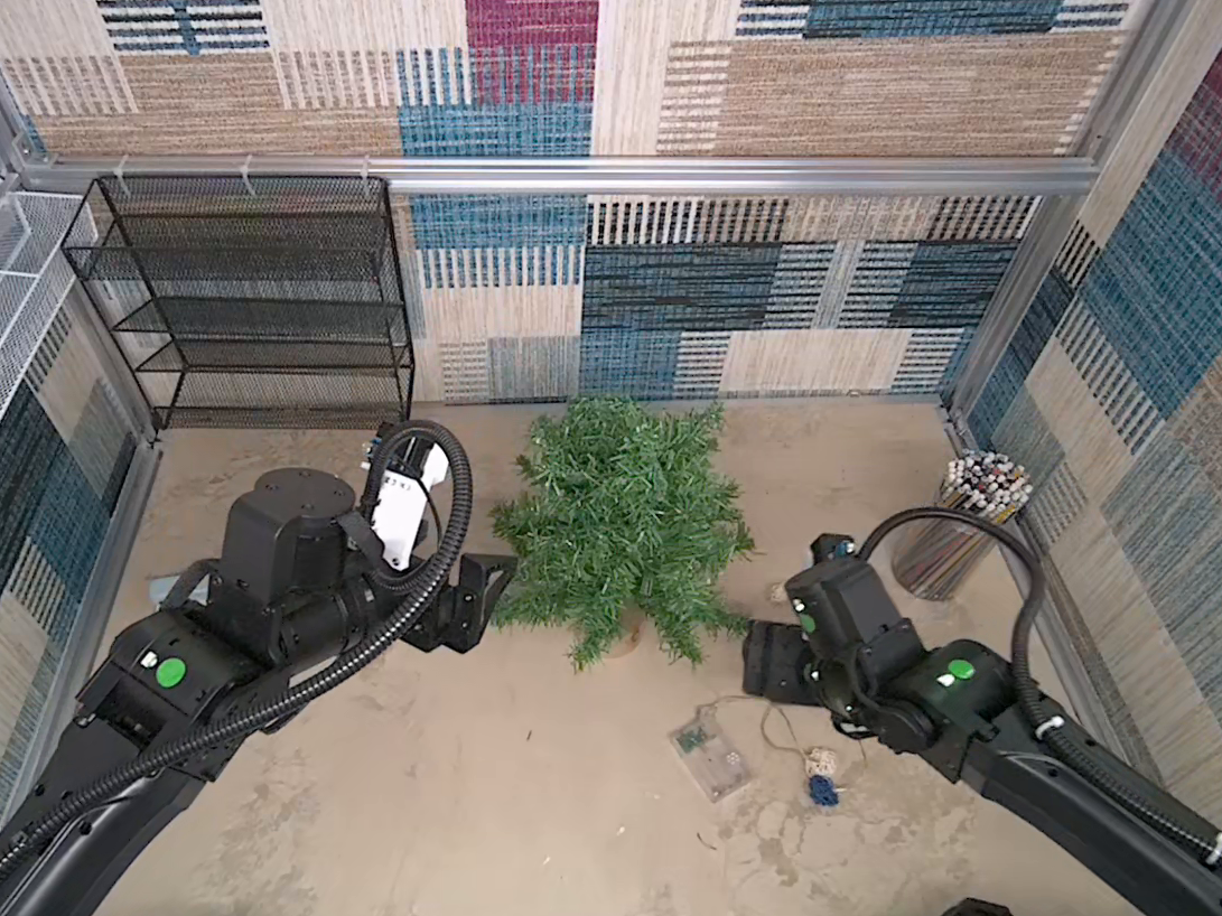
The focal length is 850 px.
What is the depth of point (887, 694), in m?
0.58
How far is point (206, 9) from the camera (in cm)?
83.5
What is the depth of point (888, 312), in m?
1.16
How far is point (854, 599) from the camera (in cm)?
60.7
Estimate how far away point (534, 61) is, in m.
0.89
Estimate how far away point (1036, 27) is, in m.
0.87
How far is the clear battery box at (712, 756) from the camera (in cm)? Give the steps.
True size ≈ 8.5 cm
Endpoints: (689, 720), (735, 792)
Size in pixels = √((735 − 689)² + (792 − 720)²) = 85 px
Depth = focal length × true size / size in pixels = 850 × 8.5 / 85 = 85.0 cm
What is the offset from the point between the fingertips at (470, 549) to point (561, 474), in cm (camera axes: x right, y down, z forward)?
7.4, -6.0, 7.6
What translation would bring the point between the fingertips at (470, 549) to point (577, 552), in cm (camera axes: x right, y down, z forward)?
8.9, 0.9, 9.2
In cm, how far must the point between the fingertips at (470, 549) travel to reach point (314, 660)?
18.3
